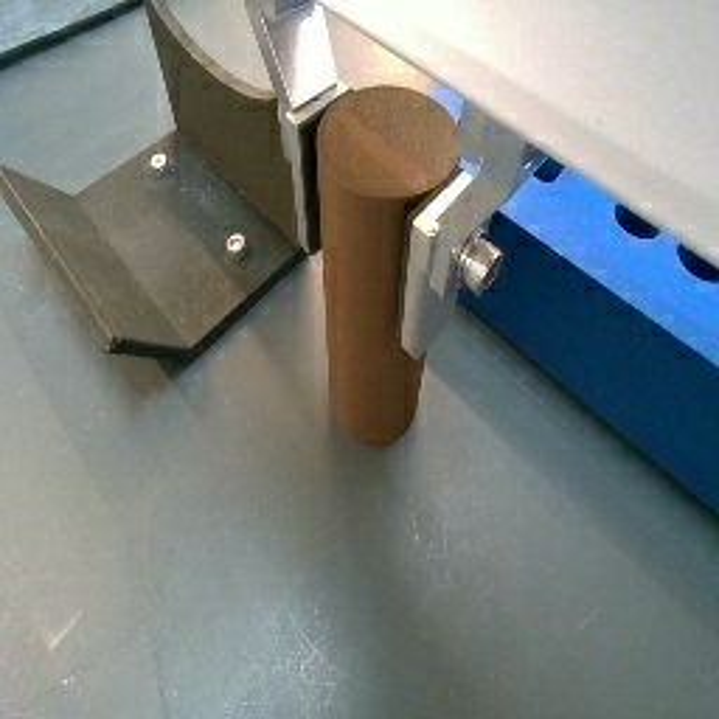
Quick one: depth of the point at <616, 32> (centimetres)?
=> About 5.9 centimetres
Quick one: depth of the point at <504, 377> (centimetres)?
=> About 20.5 centimetres
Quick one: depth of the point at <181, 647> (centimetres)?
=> About 15.5 centimetres
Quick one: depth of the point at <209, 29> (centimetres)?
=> About 35.2 centimetres
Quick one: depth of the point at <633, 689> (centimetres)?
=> About 14.9 centimetres
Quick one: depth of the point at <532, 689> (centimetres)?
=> About 14.9 centimetres
